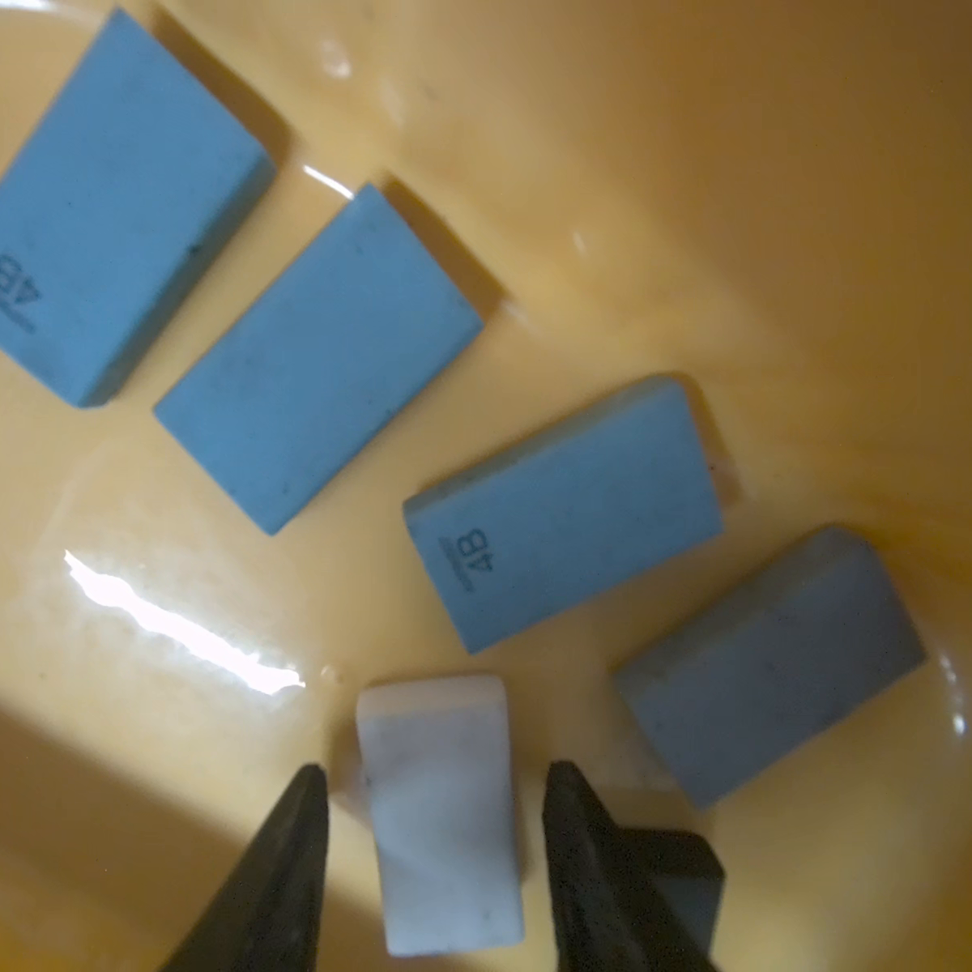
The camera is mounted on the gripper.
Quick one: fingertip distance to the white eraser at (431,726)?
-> 1.5 cm
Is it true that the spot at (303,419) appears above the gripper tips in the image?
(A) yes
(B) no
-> A
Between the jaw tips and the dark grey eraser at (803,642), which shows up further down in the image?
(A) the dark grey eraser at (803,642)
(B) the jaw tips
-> B
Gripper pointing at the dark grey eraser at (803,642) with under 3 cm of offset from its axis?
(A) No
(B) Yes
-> A
